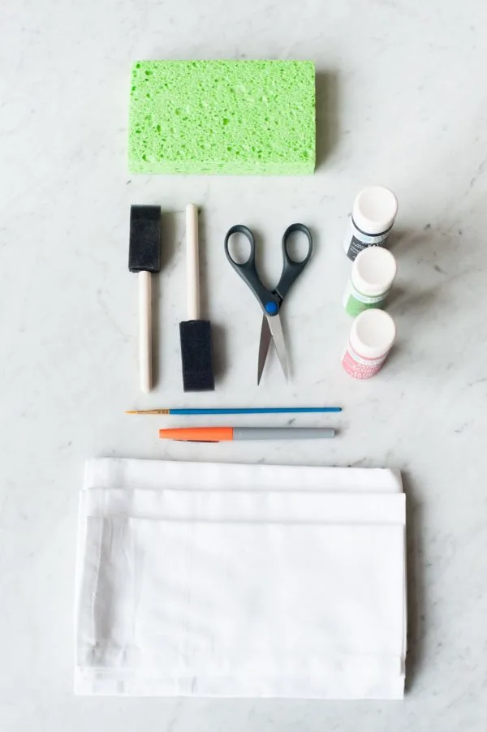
What is the Euclidean distance between the thin paintbrush located at (243, 410) and the scissors located at (269, 295), in mm? Leave out the unit.
Answer: 94
What's the minimum gripper opening that fits around the green sponge, in mm? Leave out the unit.
Answer: 90
How much jaw opening does the orange marker located at (245, 433) require, in mm? Leave out the unit.
Answer: 9
